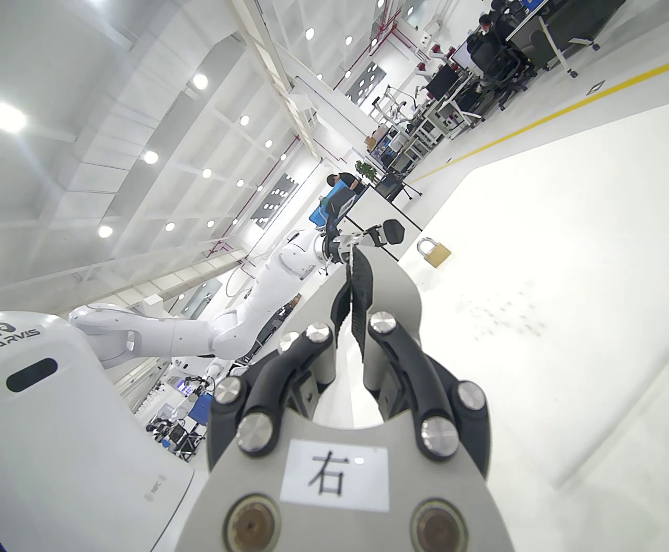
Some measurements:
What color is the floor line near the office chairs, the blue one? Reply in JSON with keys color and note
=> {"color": "yellow", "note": "The floor line is yellow, not blue."}
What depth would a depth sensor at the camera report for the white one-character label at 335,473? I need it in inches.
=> 2.1 inches.
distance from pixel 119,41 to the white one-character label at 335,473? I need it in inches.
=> 147.7 inches.
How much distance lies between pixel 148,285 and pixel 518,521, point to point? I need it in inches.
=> 256.9 inches.
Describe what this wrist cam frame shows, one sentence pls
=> A grey and black gripper points over a white tabletop with a brass-coloured padlock on it, with a white robot arm to the left and a bright lab with desks and chairs behind.
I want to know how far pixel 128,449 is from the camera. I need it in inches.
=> 12.7 inches.
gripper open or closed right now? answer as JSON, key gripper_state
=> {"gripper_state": "closed"}
